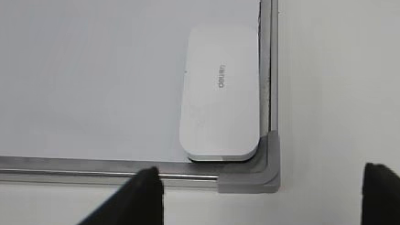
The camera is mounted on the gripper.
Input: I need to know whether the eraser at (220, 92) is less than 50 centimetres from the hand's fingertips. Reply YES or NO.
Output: YES
